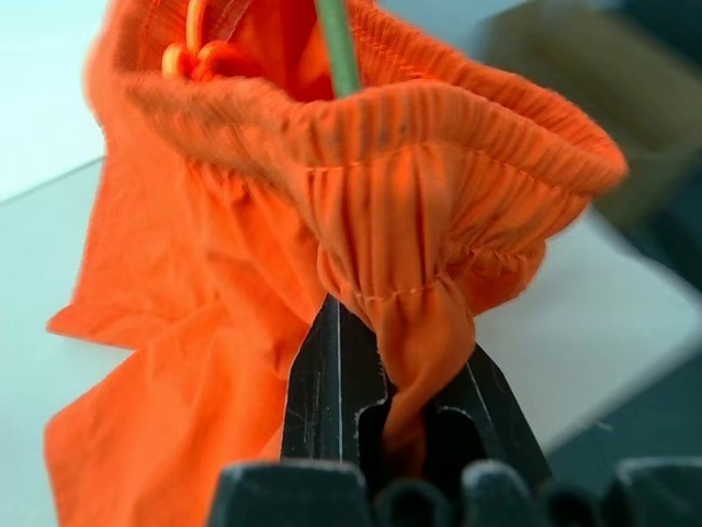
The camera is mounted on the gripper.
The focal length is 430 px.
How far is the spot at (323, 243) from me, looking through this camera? 0.062 m
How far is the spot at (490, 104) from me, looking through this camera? 0.062 m
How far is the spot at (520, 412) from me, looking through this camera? 0.061 m
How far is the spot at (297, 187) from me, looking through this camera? 0.061 m
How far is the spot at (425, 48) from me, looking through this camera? 0.094 m
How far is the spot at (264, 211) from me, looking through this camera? 0.093 m
